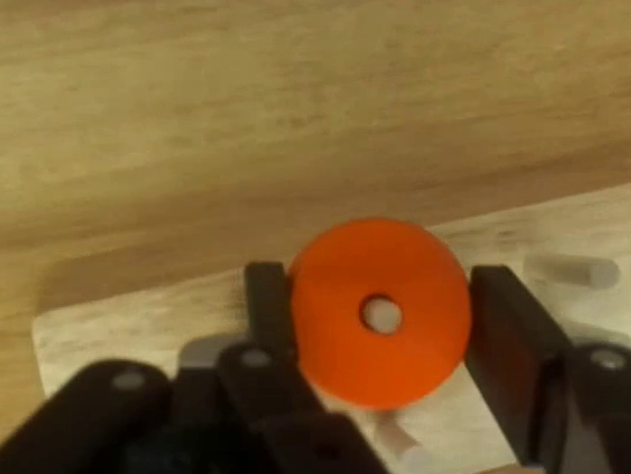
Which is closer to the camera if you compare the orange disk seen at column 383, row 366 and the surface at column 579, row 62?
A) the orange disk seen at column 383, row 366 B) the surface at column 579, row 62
A
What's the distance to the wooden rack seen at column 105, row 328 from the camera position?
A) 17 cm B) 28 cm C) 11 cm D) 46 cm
A
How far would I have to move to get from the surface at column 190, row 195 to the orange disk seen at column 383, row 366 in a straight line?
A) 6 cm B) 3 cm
A
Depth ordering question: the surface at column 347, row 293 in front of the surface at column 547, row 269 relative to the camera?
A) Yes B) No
A
